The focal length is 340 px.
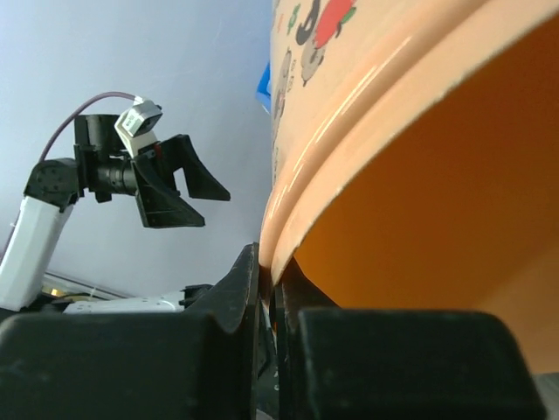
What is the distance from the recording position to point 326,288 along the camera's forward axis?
172mm

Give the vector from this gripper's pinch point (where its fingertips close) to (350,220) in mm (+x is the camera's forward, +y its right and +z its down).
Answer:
(22, 40, -15)

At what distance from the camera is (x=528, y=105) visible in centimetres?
15.6

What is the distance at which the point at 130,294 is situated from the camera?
2.999ft

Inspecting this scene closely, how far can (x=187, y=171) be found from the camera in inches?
21.14

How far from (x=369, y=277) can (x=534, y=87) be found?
4.56 inches

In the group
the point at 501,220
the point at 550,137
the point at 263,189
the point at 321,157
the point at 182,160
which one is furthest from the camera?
the point at 263,189

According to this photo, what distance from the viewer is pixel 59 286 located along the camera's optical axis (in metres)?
0.821

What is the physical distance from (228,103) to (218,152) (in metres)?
0.117

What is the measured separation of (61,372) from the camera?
0.031 meters

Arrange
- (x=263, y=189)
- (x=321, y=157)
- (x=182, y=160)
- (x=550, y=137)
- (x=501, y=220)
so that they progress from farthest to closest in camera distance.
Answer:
(x=263, y=189)
(x=182, y=160)
(x=501, y=220)
(x=550, y=137)
(x=321, y=157)

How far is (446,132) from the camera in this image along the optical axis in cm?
16.6

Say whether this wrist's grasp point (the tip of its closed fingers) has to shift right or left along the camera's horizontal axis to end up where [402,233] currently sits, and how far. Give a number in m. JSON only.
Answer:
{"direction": "right", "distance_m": 0.072}

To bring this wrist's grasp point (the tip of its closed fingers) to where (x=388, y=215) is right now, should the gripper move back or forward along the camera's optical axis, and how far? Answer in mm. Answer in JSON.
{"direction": "forward", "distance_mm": 31}

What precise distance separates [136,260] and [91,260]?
0.112 meters

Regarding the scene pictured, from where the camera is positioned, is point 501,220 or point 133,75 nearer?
point 501,220

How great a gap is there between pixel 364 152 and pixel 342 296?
116mm

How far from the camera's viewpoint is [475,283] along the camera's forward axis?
0.203m

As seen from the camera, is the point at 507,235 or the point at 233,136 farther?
the point at 233,136

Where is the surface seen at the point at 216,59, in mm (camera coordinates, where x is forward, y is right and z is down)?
(756, -130, -340)

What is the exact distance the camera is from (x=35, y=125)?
745mm

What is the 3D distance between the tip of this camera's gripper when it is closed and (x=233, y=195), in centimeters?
73.8

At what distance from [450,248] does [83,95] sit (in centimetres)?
80.0

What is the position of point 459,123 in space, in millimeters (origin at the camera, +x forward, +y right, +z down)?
(163, 89, -43)

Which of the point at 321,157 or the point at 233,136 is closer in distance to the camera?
the point at 321,157

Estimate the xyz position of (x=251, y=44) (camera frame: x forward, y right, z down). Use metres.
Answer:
(0.754, -0.051, -0.374)
